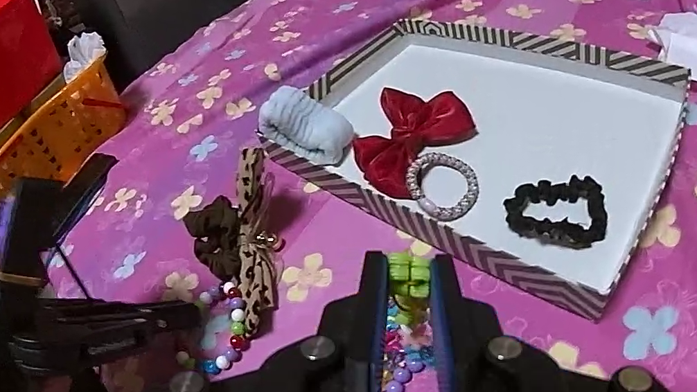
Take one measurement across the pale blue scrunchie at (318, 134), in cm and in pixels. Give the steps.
True size ~ 5.0 cm
Edge pixels: (292, 151), (319, 102)
Apparent size = sqrt((319 - 292)**2 + (151 - 102)**2) = 56 px
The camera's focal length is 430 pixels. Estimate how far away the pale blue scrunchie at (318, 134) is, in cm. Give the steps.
Distance = focal length * true size / apparent size = 430 * 5.0 / 56 = 38.4 cm
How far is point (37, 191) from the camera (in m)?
0.157
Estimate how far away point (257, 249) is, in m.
0.301
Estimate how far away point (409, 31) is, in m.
0.493
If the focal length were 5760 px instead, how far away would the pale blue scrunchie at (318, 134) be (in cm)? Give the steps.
Distance = focal length * true size / apparent size = 5760 * 5.0 / 56 = 514.3 cm
